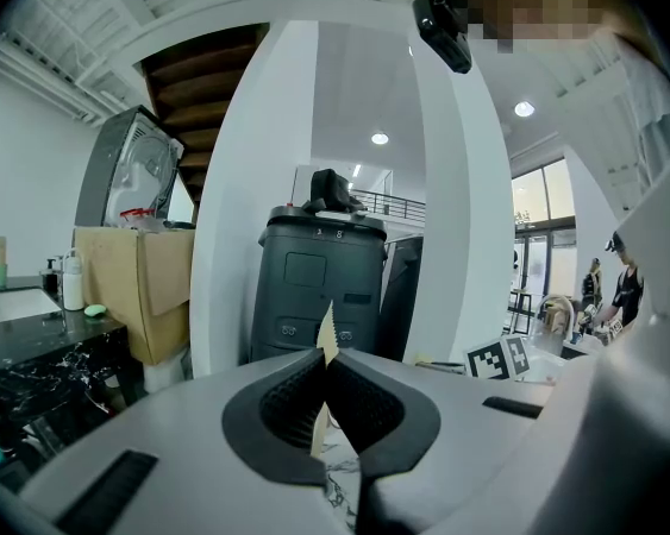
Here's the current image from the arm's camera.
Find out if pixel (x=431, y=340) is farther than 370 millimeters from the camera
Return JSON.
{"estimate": true}

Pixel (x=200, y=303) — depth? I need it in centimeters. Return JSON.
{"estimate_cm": 56.9}

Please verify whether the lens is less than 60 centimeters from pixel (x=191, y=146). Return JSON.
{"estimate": false}

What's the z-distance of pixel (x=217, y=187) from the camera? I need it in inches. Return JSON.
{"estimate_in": 21.8}

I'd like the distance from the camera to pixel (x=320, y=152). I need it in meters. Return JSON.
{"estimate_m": 5.733}

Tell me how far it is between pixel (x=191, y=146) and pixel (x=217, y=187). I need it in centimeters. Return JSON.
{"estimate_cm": 175.0}

